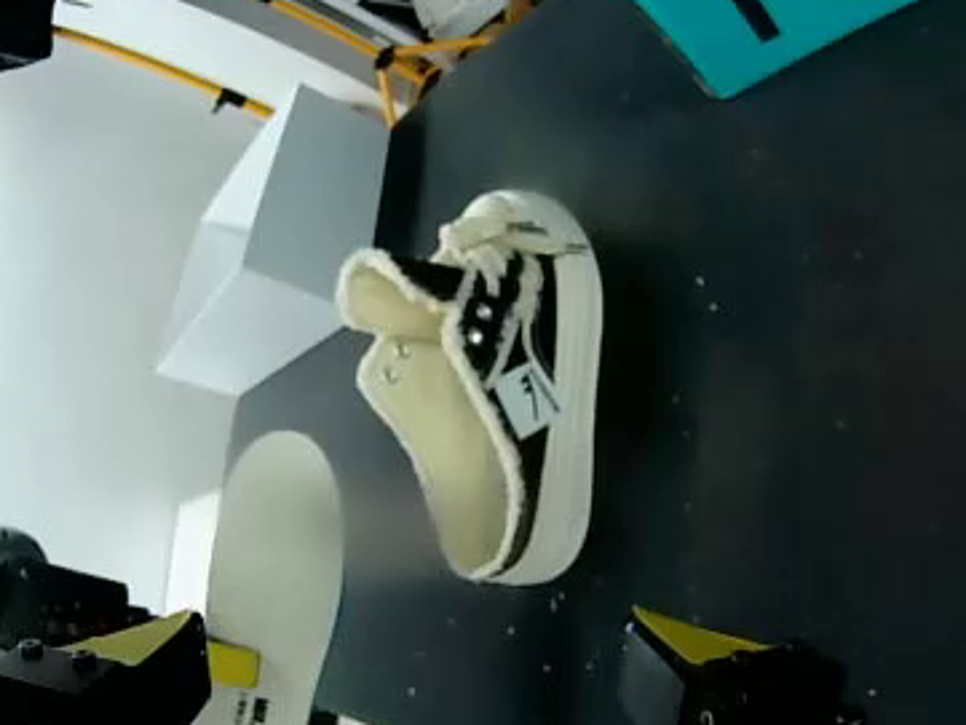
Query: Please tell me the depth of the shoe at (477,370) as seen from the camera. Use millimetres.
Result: 272 mm
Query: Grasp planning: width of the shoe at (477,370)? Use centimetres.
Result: 12.5 cm
